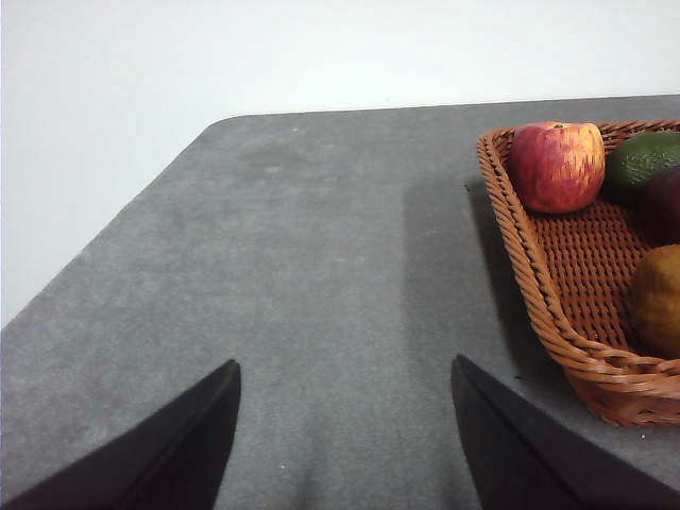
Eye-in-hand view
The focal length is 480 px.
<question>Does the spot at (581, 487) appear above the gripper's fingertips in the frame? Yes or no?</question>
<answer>no</answer>
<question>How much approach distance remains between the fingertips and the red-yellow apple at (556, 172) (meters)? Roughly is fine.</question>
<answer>roughly 0.25m</answer>
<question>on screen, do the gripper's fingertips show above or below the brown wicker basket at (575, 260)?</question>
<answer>below</answer>
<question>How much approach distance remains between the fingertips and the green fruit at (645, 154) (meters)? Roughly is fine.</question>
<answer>roughly 0.26m</answer>
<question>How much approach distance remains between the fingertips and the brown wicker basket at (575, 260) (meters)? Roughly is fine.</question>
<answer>roughly 0.21m</answer>
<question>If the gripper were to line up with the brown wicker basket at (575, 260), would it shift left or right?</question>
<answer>right</answer>
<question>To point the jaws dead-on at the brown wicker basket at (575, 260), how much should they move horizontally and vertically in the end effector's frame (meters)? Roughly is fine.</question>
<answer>right 0.16m, then down 0.05m</answer>
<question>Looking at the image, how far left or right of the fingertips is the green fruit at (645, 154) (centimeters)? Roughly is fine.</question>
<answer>right 22cm</answer>
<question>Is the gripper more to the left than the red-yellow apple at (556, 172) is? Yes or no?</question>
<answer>yes</answer>
